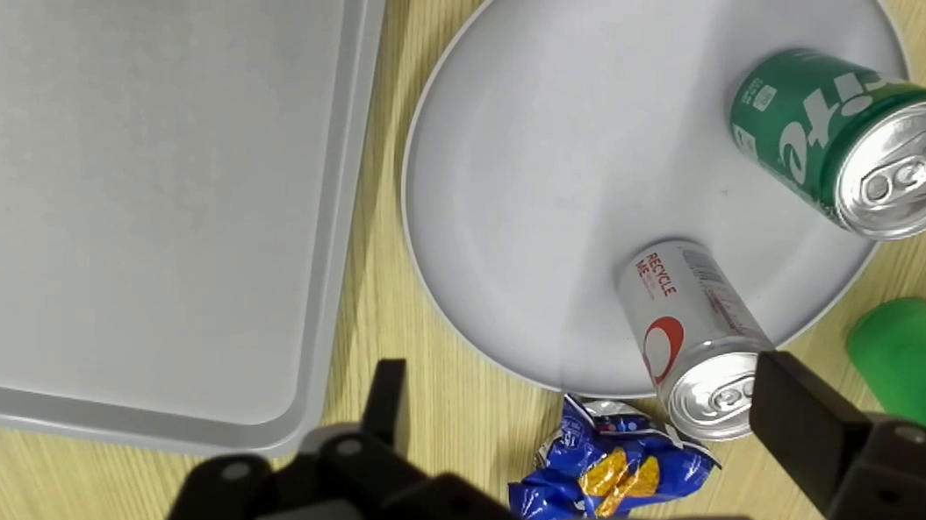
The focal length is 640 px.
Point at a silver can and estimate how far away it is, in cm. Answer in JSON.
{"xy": [698, 334], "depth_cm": 29.1}
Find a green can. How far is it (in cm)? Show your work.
Pixel: (865, 141)
Edges: (828, 218), (879, 72)
Apparent size = sqrt((879 - 828)^2 + (218 - 72)^2) = 155 px
Real size ≈ 5.9 cm
Depth = focal length * real size / apparent size = 640 * 5.9 / 155 = 24.4 cm
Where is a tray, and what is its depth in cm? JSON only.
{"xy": [132, 132], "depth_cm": 33.0}
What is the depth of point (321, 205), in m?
0.349
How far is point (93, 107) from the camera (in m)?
0.323
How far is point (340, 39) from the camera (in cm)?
30.7
